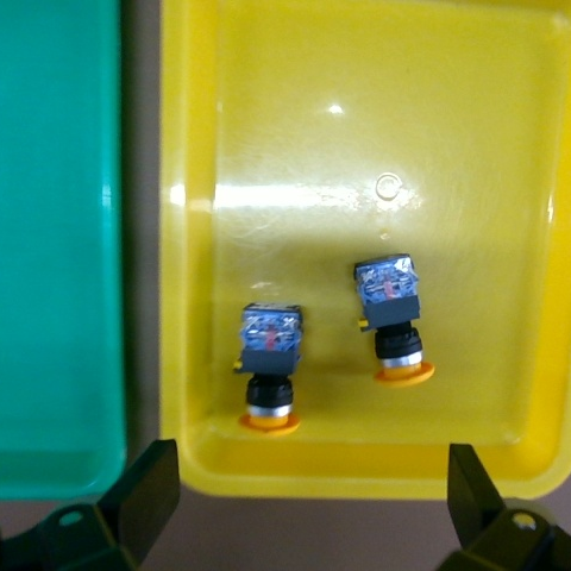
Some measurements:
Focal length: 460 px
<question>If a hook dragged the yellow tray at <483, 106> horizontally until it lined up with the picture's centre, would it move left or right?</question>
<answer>Left</answer>
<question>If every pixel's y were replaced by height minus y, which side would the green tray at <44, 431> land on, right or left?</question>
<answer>Left</answer>
